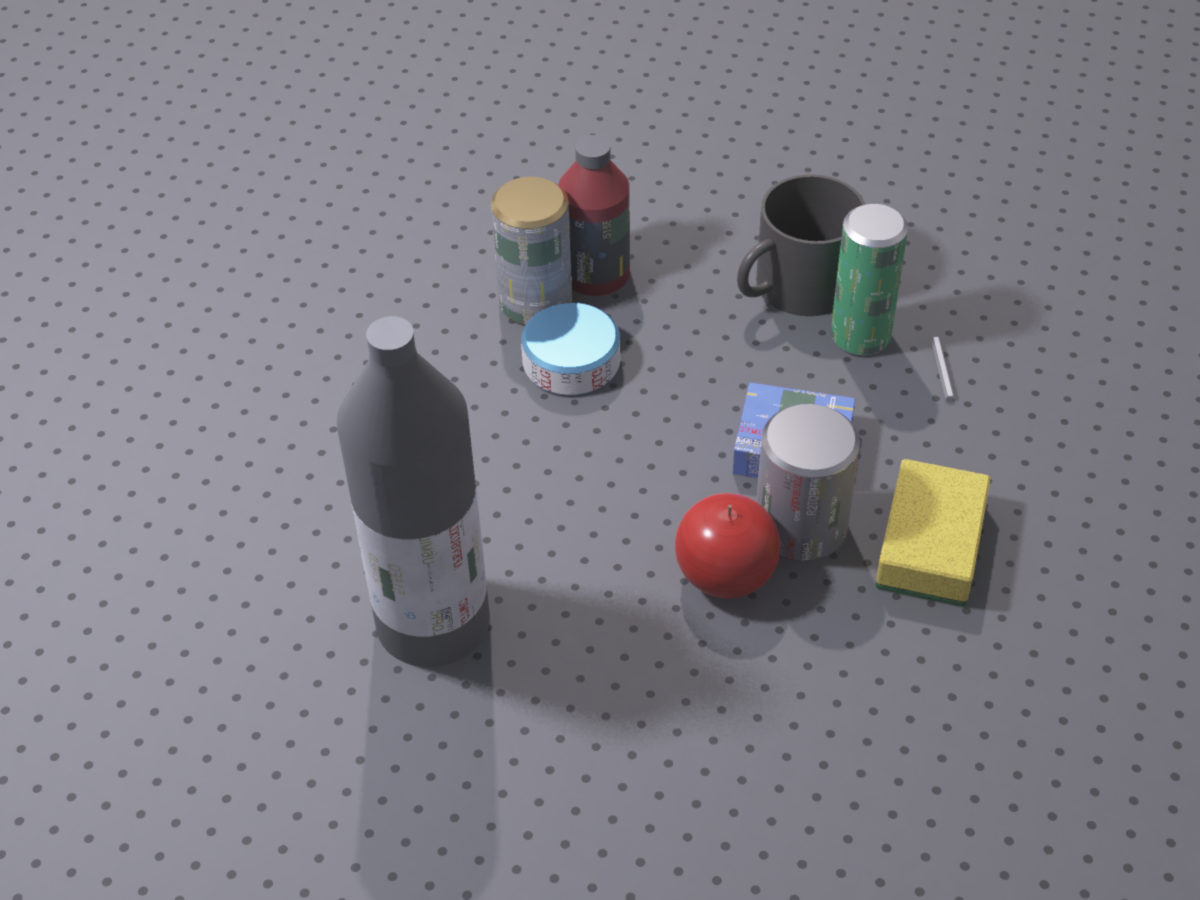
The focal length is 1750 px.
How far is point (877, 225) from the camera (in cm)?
143.5
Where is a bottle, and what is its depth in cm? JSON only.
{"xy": [597, 219], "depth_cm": 151.0}
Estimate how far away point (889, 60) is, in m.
1.80
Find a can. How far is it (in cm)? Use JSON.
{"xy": [531, 246], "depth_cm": 147.9}
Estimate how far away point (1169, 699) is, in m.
1.28
